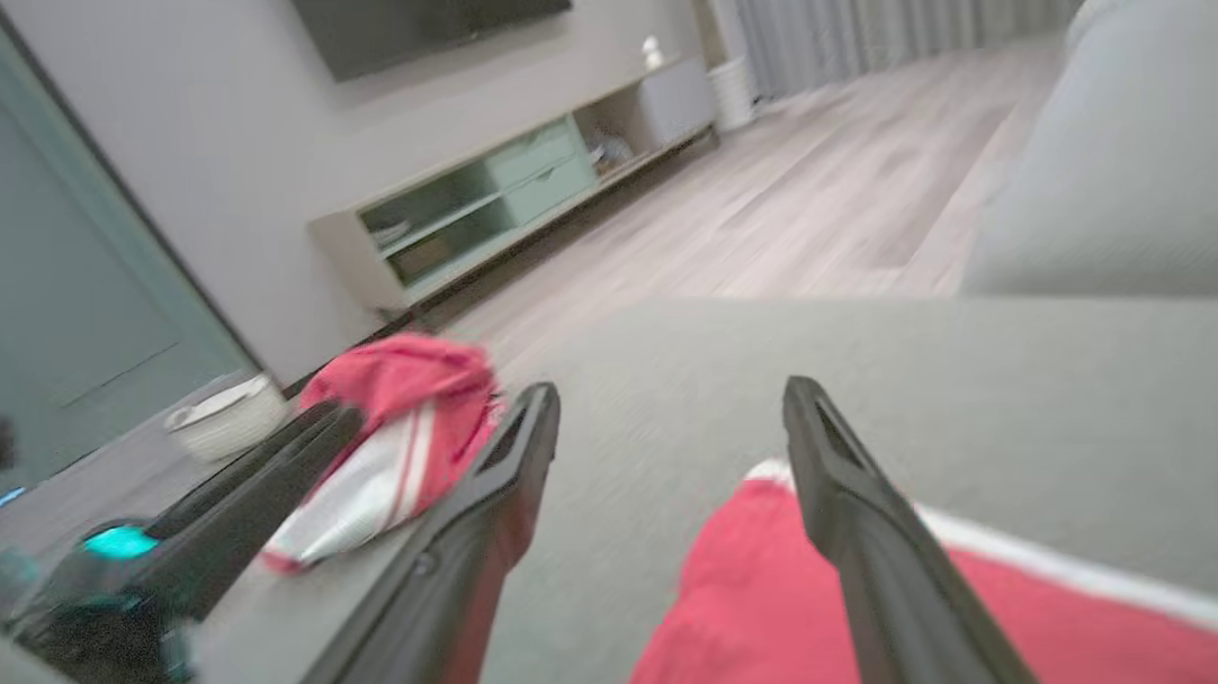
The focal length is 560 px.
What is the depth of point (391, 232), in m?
1.917
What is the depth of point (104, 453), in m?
2.037
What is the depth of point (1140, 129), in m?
0.534
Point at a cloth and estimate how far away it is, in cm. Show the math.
Location: (419, 380)
Endpoints: (327, 366), (408, 519)
Span in pixels = sqrt((408 - 327)^2 + (519 - 366)^2) = 173 px
True span ≈ 12.7 cm
Distance from the camera = focal length * true span / span in pixels = 560 * 12.7 / 173 = 41.1 cm
